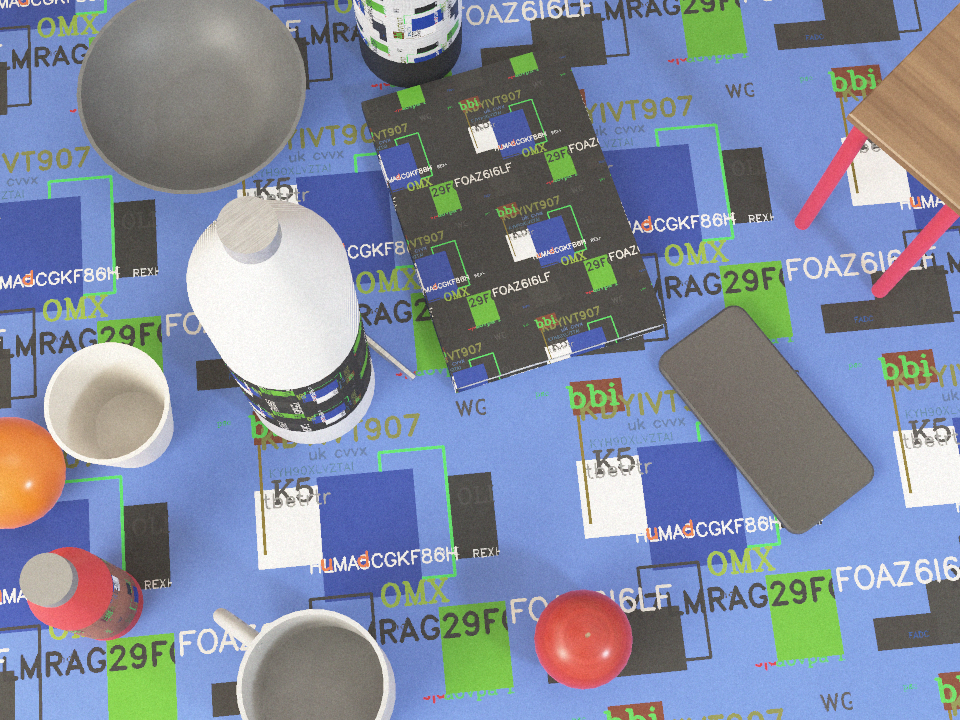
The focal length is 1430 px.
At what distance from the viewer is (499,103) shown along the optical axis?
104.1cm

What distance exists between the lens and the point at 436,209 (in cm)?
101.8

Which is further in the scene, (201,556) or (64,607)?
(201,556)

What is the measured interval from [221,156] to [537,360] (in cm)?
27.4

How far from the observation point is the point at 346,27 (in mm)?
1070

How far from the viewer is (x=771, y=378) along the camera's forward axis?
995 mm

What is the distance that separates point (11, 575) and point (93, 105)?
0.33m

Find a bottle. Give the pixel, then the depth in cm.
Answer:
[284,317], 74.6 cm

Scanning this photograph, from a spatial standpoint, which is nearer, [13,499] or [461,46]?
[13,499]

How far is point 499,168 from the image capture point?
102.7cm

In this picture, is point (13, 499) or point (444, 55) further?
point (444, 55)

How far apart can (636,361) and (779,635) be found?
20.9 cm

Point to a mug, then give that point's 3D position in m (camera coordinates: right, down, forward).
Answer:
(311, 669), at (-0.111, 0.204, 0.943)

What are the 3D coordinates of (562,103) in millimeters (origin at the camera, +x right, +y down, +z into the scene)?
(60, -186, 1041)

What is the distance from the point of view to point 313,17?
3.518 ft

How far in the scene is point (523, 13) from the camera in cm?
107.5

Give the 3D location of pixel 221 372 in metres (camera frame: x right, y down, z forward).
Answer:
(-0.180, 0.009, 1.000)

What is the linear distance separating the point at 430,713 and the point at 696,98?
0.48 metres

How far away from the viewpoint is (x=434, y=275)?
100.6 centimetres
